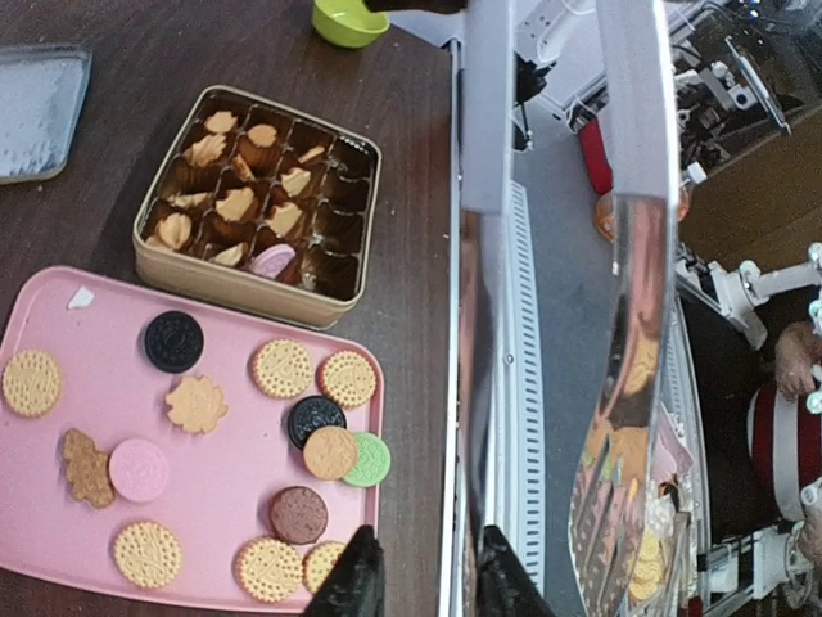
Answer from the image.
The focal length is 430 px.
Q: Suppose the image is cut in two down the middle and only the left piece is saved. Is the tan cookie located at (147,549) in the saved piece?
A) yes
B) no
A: A
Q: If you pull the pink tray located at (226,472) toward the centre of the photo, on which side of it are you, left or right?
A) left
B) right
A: B
